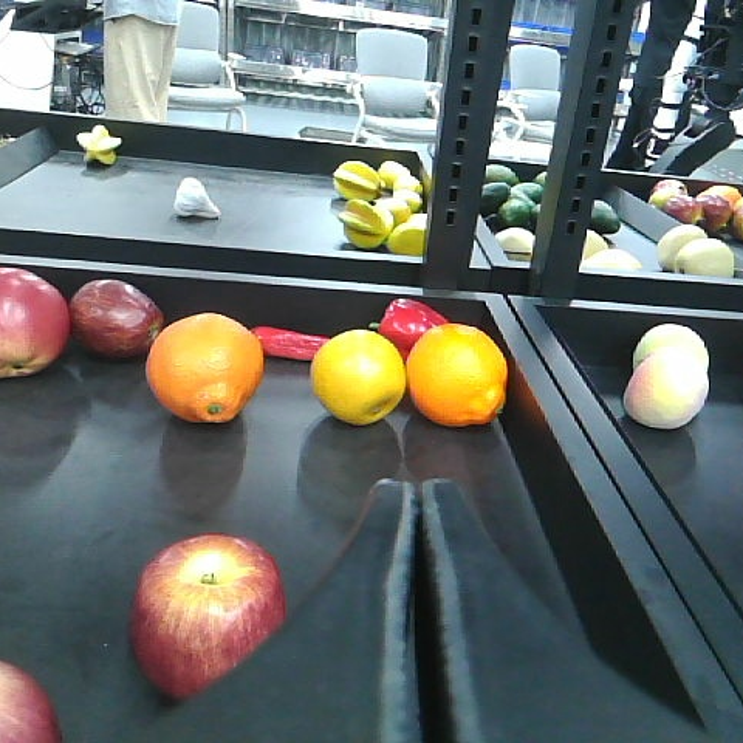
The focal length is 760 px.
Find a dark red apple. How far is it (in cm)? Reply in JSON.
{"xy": [118, 321], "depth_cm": 71.6}
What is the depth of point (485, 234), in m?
1.052
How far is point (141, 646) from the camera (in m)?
0.382
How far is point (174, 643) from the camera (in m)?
0.372
